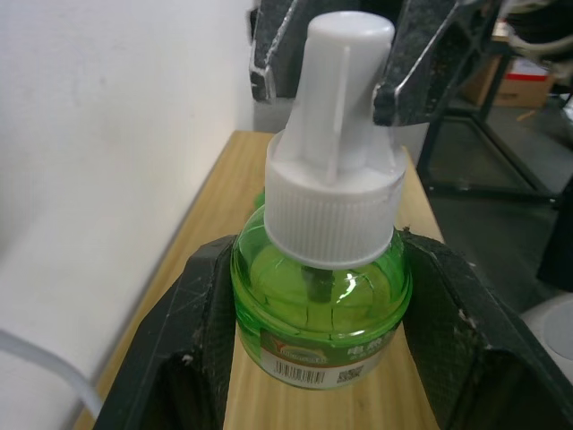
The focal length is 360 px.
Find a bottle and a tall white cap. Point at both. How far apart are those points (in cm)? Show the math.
Bottle: at (320, 277), depth ≈ 6.8 cm
Tall white cap: at (337, 166), depth ≈ 5.8 cm
Gap in the image plane ≈ 2.0 cm
Depth gap = 6.8 - 5.8 = 1.0 cm
Total distance = √(gap in the image plane² + depth gap²) = √(2.0² + 1.0²) = 2.2 cm
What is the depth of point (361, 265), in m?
0.067
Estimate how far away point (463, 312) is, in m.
0.061
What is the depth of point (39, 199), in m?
0.191
